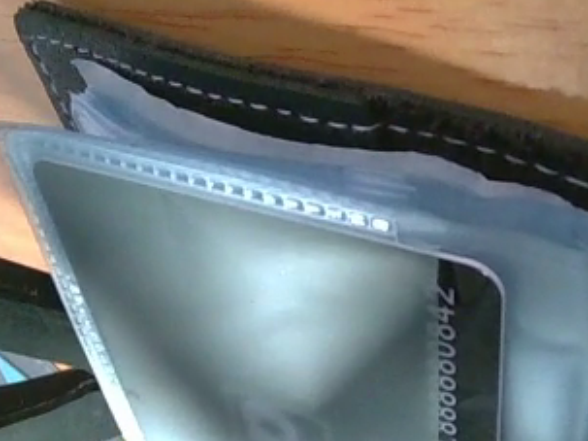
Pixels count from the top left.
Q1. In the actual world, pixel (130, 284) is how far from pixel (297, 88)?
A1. 3.6 cm.

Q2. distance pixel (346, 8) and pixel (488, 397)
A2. 3.7 cm.

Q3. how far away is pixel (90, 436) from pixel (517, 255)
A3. 9.1 cm.

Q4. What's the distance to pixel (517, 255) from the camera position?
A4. 5.9 cm.

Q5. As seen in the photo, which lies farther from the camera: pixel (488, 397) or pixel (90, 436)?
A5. Pixel (90, 436).

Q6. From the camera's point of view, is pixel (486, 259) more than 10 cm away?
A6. No.

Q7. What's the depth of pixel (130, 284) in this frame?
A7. 9.4 cm.

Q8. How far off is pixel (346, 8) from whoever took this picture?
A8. 6.8 cm.

